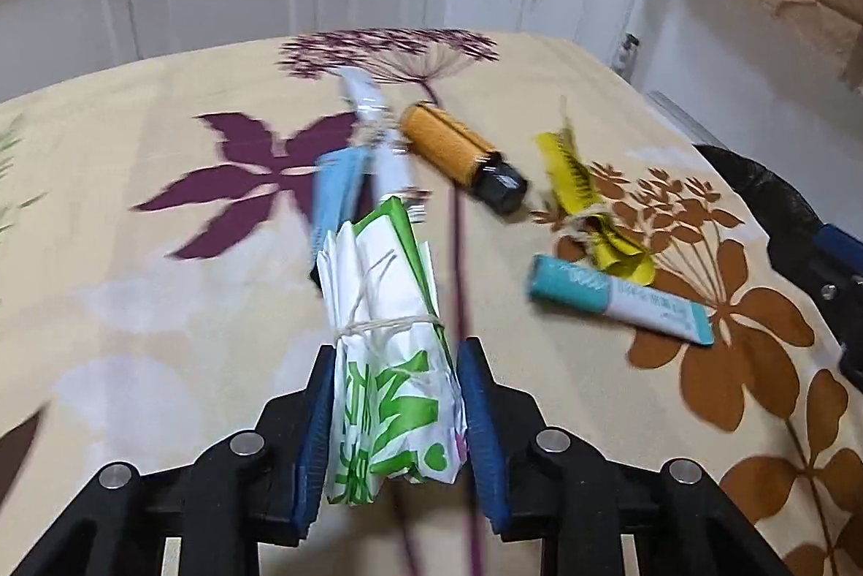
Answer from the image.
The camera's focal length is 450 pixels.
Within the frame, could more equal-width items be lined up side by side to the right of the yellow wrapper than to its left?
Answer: No
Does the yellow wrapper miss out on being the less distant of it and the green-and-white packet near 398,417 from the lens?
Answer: Yes
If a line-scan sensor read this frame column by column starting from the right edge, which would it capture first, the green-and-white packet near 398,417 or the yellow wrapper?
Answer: The yellow wrapper
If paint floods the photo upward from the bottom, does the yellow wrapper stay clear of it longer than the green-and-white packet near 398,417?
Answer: Yes
